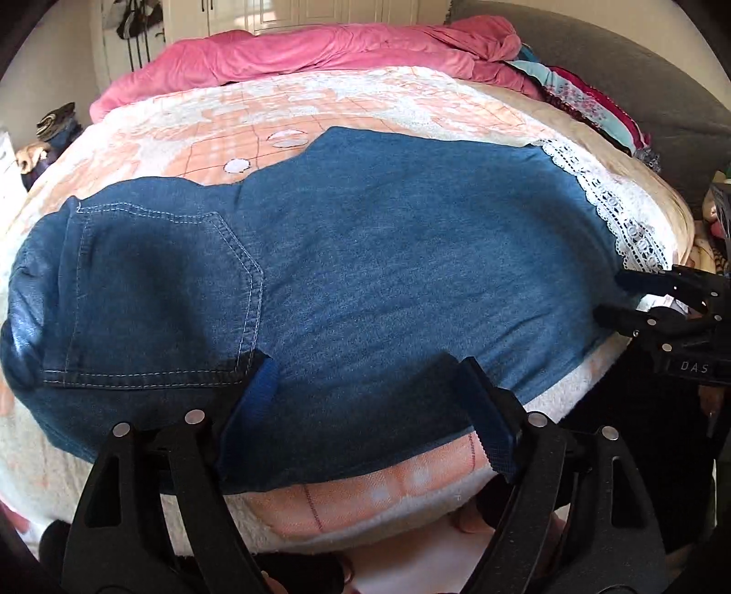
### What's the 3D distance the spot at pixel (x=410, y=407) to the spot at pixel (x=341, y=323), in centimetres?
4.4 centimetres

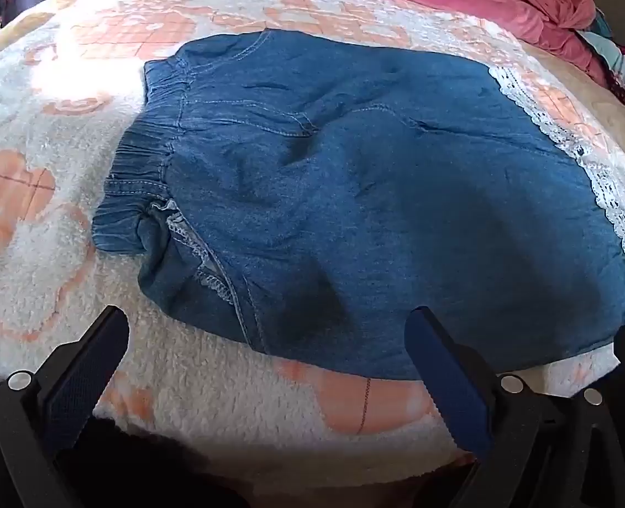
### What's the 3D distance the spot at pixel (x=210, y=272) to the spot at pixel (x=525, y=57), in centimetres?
79.9 centimetres

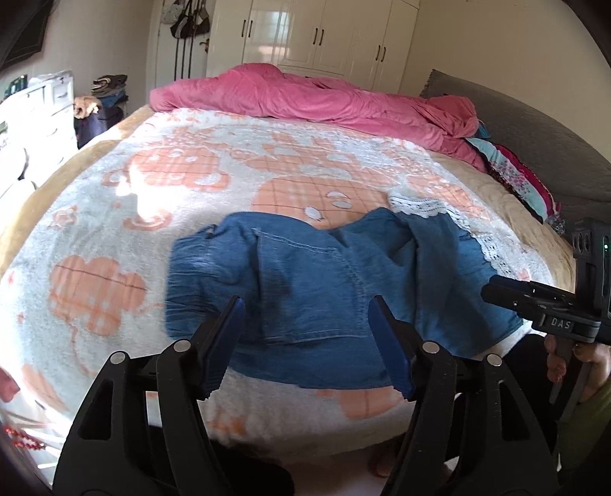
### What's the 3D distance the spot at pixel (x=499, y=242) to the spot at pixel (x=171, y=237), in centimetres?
59.7 centimetres

